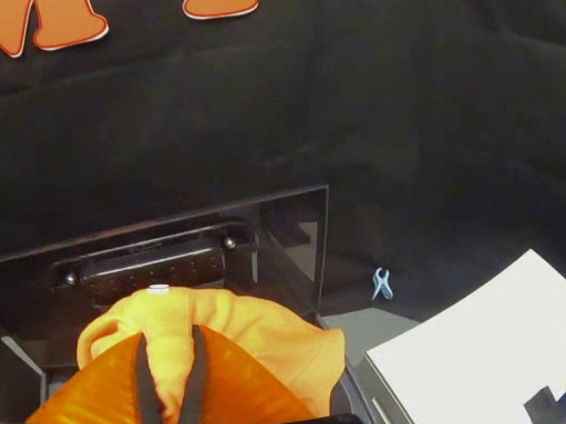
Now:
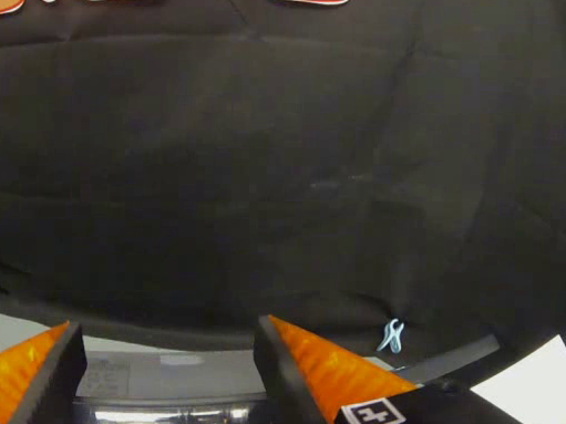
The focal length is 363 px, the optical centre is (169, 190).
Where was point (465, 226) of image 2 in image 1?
[413, 171]
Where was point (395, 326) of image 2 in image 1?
[381, 274]
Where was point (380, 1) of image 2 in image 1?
[284, 0]
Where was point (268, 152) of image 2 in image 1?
[222, 145]
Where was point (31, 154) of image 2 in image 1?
[26, 186]
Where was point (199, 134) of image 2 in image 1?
[162, 142]
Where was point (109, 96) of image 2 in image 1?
[81, 126]
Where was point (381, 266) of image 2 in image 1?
[349, 221]
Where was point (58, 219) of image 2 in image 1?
[61, 238]
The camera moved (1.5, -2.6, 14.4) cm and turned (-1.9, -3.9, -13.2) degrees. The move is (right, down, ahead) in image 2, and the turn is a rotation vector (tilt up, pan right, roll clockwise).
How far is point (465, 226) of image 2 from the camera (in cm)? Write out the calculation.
Match in image 1: (413, 171)
Lens distortion: too large to triangulate
Depth ~ 69.2 cm
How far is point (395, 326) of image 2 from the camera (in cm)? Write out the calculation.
Match in image 1: (381, 274)
Lens distortion: too large to triangulate
Depth ~ 97.0 cm
